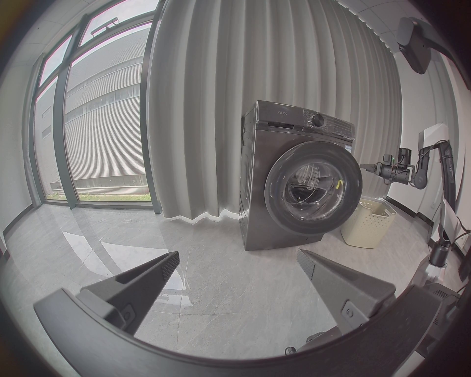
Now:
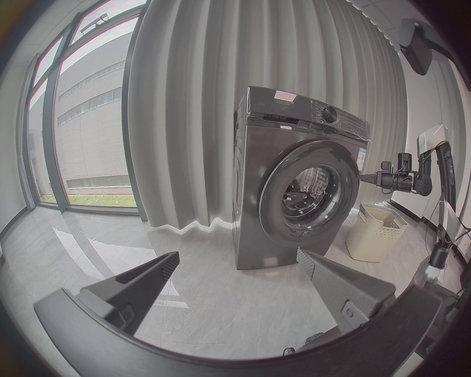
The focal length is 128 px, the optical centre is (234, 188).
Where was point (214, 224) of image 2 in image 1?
[222, 215]
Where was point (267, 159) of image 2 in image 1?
[270, 154]
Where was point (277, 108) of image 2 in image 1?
[277, 116]
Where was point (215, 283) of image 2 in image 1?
[227, 262]
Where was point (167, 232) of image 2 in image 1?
[180, 222]
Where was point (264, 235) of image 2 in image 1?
[268, 216]
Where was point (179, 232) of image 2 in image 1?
[191, 222]
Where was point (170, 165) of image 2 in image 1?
[186, 161]
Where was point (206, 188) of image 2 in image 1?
[217, 181]
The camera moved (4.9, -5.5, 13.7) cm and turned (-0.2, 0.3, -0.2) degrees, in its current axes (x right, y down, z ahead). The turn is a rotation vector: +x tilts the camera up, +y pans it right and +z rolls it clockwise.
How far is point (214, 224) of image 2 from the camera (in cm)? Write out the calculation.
Match in image 1: (222, 215)
Lens distortion: small
With the camera's turn undone = (222, 215) rotated by (0.2, -0.3, 0.2) degrees = (221, 215)
Disparity in y = 215 − 224 = -9 px, too small to triangulate
Depth by eye ≈ 102.5 cm
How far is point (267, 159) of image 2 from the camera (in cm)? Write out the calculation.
Match in image 1: (270, 154)
Lens distortion: small
With the camera's turn undone = (270, 154) rotated by (0.2, -0.3, 0.2) degrees = (269, 154)
Disparity in y = 154 − 159 = -5 px, too small to triangulate
Depth by eye ≈ 40.2 cm
